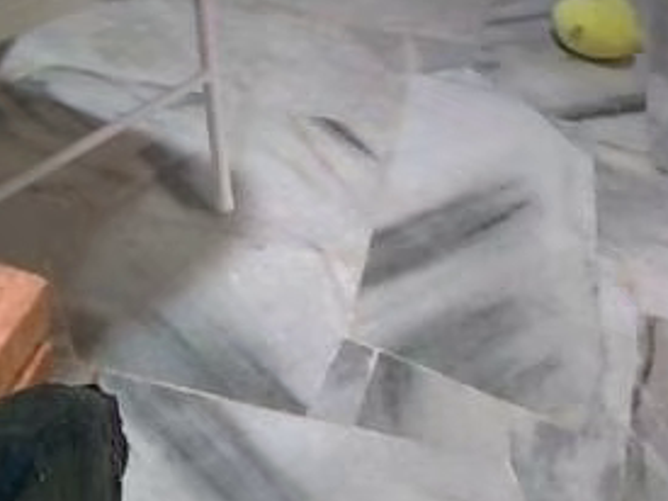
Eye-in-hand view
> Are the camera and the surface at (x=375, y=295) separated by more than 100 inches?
No.
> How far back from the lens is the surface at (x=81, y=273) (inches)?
46.8 inches.
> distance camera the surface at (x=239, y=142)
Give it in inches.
56.9 inches.
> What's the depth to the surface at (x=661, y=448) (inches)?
45.1 inches.
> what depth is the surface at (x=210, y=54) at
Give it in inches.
47.0 inches.
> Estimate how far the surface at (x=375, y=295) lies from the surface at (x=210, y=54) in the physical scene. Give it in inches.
14.0 inches.
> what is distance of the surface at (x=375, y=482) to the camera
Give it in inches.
40.6 inches.
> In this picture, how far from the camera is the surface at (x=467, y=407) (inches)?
44.8 inches.
